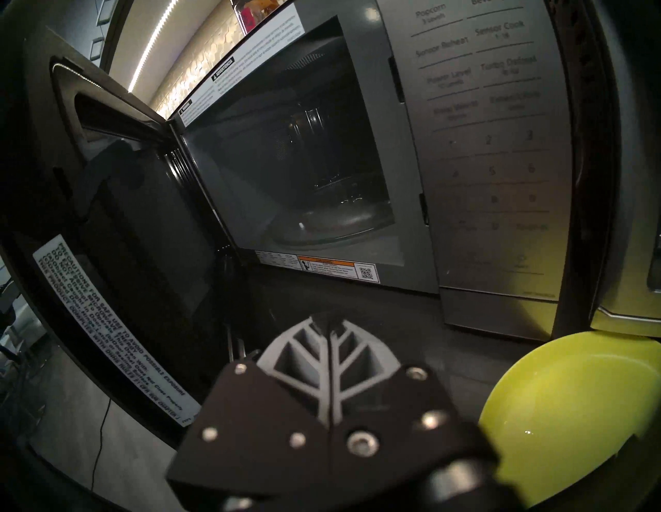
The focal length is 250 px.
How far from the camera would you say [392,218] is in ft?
1.10

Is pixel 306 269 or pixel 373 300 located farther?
pixel 306 269

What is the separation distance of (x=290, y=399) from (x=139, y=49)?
3.264ft

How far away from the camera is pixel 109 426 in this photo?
126.9 centimetres

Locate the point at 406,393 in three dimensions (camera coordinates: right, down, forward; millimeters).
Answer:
(22, 39, 65)

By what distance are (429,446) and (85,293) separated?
117 millimetres

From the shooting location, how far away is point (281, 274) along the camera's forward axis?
43.1 centimetres

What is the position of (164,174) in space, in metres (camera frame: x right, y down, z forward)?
(-0.263, -0.123, 0.378)

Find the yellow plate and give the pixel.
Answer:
(571, 412)

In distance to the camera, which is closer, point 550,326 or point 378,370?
point 378,370

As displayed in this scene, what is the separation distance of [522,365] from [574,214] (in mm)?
108

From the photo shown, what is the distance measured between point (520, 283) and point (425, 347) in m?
0.10

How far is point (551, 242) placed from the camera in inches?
5.06

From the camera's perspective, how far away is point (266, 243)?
44.7 cm

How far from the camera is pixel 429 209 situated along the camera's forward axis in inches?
6.57

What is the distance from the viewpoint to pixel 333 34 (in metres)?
0.18

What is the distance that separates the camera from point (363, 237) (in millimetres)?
330

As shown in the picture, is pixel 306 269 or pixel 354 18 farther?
pixel 306 269
